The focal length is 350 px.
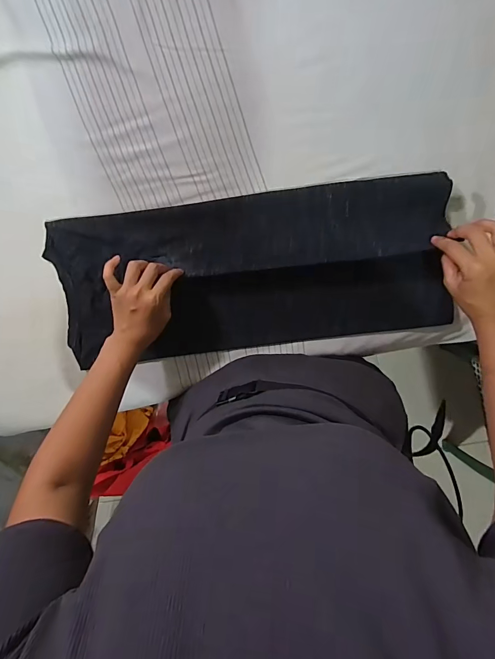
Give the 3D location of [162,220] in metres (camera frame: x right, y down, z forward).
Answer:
(-0.135, -0.174, 0.563)

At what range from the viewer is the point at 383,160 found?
543 millimetres

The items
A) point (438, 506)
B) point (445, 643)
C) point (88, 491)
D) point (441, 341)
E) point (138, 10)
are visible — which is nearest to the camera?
point (445, 643)

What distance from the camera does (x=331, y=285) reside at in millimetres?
601

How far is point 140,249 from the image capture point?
573 millimetres

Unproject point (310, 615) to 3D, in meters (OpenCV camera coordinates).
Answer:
(0.031, 0.142, 0.174)

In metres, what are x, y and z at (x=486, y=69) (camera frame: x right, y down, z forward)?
(0.330, -0.359, 0.484)

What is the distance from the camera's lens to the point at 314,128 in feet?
1.722

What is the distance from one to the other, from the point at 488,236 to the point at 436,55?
269 mm

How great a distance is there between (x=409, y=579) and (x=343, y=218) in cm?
47.4

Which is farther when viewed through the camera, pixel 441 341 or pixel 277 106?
pixel 441 341

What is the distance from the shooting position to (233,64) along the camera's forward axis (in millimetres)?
491

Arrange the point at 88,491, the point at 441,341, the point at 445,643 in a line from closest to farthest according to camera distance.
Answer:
the point at 445,643 < the point at 88,491 < the point at 441,341

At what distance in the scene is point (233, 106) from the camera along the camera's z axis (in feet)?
1.660

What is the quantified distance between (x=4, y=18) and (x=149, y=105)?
0.240m

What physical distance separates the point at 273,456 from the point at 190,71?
52.5cm

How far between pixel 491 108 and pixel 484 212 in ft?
0.463

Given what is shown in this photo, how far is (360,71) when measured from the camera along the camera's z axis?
506 mm

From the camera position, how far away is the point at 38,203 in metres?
0.563

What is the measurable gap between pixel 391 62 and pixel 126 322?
0.529 meters

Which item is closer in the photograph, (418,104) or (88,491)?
(88,491)

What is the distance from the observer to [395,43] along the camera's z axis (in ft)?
1.612

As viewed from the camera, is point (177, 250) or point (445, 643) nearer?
point (445, 643)
